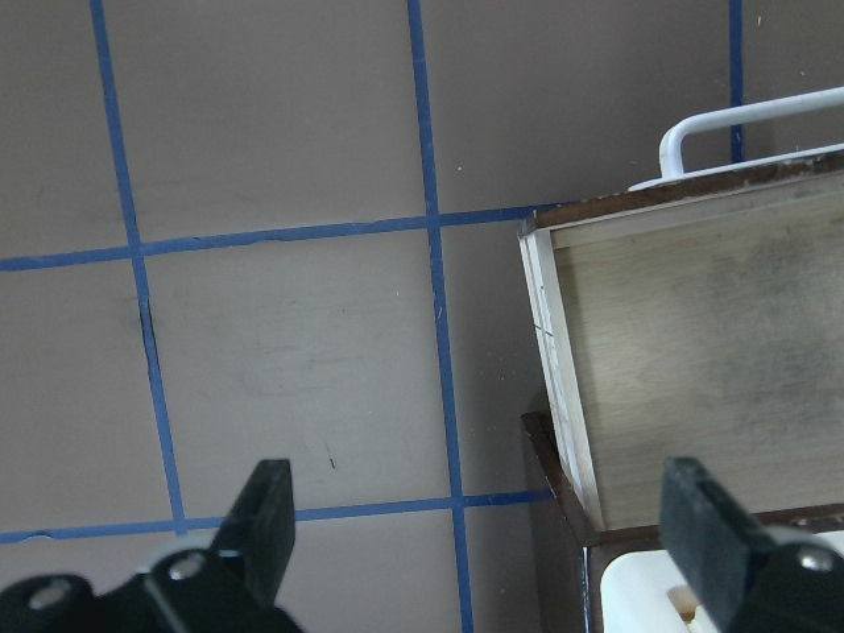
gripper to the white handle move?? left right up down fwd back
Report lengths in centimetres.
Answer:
You'd move 19.5 centimetres to the right, 11.7 centimetres up and 20.5 centimetres forward.
